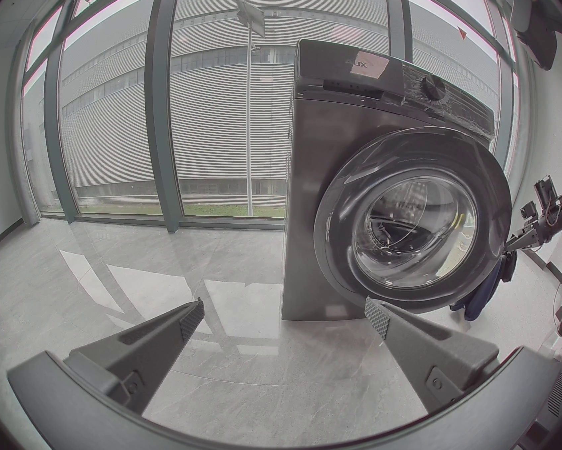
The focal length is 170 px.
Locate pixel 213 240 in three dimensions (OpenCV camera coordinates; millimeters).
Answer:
(-445, 105, 1100)

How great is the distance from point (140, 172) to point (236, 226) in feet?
2.80

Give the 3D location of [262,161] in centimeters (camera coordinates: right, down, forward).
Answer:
(-11.7, -40.4, 105.9)

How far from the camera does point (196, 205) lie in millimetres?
1214

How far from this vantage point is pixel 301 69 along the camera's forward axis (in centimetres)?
23.7

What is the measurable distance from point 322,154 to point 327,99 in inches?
4.23

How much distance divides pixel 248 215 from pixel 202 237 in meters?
0.36

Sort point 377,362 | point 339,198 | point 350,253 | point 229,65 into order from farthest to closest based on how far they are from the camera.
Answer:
1. point 229,65
2. point 377,362
3. point 350,253
4. point 339,198

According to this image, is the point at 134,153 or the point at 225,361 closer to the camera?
the point at 225,361

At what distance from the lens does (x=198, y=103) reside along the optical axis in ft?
2.82

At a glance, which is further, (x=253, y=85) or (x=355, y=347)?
(x=253, y=85)

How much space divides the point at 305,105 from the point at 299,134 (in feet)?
0.19

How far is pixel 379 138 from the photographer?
0.979 ft

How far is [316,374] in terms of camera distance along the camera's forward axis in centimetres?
46.4

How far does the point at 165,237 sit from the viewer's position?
108.6 cm

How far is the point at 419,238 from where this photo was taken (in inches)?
17.73

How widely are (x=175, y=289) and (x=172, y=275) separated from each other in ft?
0.35

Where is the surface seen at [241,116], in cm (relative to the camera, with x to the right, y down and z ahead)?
(-23.8, -64.9, 91.6)

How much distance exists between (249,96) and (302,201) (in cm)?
88.0

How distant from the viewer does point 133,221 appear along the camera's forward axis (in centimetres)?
119.1

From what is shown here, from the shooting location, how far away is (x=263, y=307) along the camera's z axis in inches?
27.48

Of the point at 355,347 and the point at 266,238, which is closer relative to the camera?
the point at 355,347

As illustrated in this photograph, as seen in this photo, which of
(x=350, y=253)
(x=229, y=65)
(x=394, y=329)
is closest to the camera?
(x=394, y=329)
